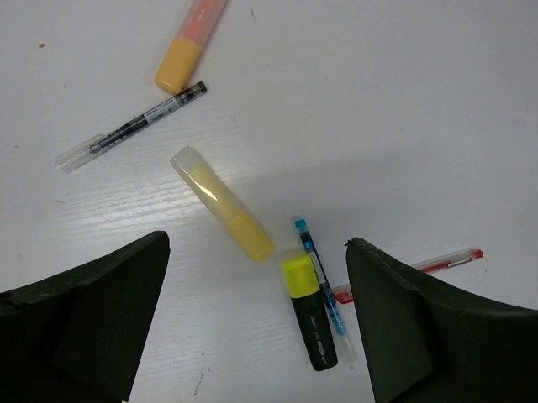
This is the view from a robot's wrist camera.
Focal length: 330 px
left/right distance from the fingertips to the yellow highlighter near (244, 227)
Reply in plain English.
Answer:
Roughly 16 millimetres left.
Which is nearer to the fingers' tips: the orange marker near (178, 65) or the yellow cap near (299, 272)? Reply in plain English.
Answer:
Nearer: the yellow cap
Tool tip moves 35 millimetres along its heading. Still short of the yellow highlighter near (244, 227) afterwards? Write 1 for yes and 0 for no.
Answer:
1
Tell me how much farther the gripper must advance to line up with the blue pen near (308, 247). Reply in plain English.
Answer:
The blue pen: 76 millimetres.
Should you shift left or right to be lined up with the blue pen? Reply in plain English.
Answer:
Confirmed: right.
